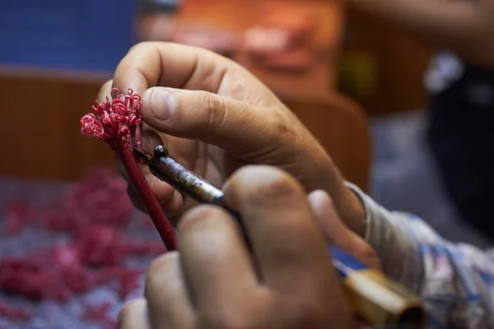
Input: Give an estimate of the distance between the wax carving tool @ <348, 269> and the red wax sprue @ <122, 145>.
Output: 12.6 cm
Input: Can you tell how far the wax carving tool is from the camera?
Output: 40.0 cm
